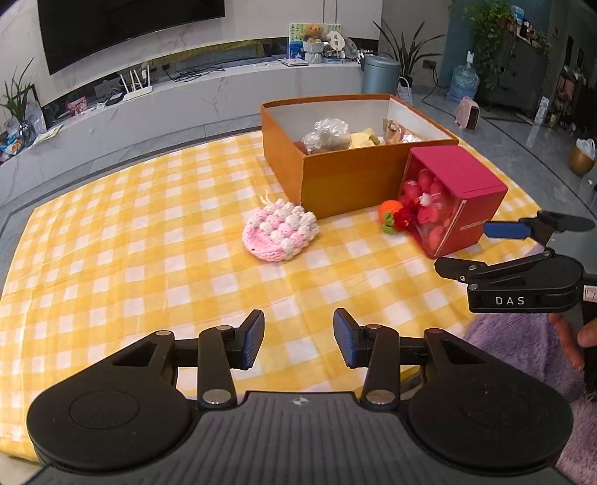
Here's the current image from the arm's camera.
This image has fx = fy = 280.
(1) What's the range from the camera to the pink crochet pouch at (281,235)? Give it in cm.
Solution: approximately 35.1 cm
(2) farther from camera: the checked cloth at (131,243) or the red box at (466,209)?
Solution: the checked cloth
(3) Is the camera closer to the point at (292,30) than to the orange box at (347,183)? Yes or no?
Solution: no
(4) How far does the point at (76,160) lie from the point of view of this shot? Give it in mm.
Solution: approximately 1336 mm
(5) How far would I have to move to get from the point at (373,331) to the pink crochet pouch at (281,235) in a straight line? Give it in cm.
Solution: approximately 26.2 cm
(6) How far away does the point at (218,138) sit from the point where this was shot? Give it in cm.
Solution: approximately 143.2 cm
